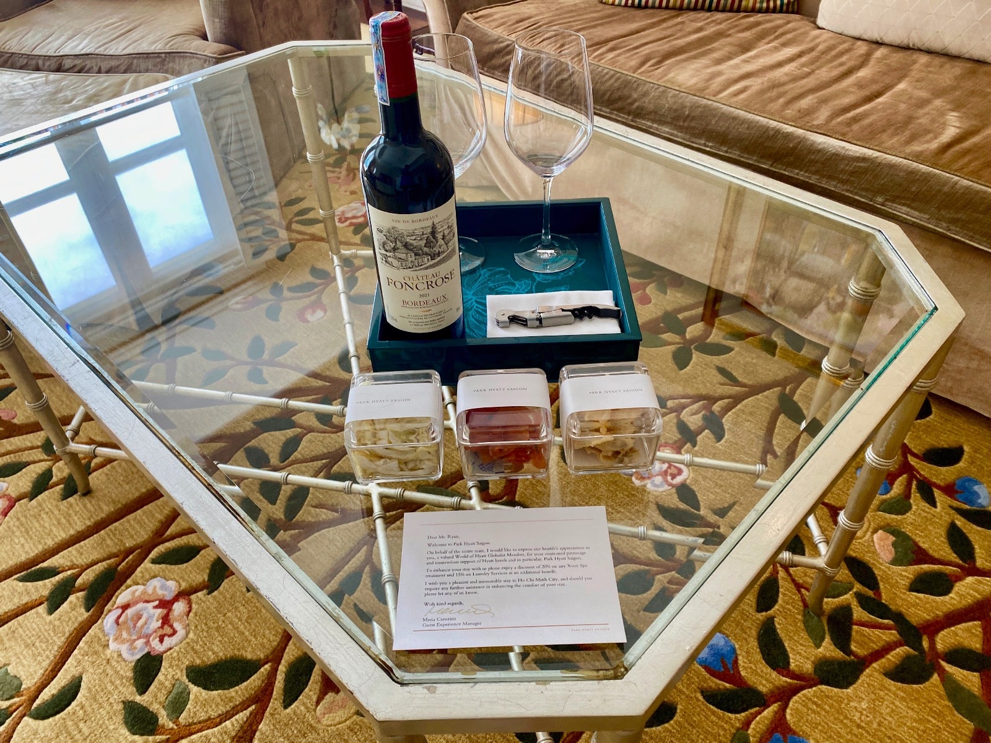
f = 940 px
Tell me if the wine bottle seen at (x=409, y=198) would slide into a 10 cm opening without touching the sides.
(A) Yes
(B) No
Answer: A
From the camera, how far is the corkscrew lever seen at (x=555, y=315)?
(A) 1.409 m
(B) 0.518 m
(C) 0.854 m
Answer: C
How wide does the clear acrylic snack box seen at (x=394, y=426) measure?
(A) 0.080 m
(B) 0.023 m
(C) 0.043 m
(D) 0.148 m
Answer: A
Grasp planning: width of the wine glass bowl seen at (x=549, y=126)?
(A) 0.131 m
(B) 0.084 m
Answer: B
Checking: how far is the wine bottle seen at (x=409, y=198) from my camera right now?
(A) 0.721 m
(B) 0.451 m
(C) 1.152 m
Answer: A
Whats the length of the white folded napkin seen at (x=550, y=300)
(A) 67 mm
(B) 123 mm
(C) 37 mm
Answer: B
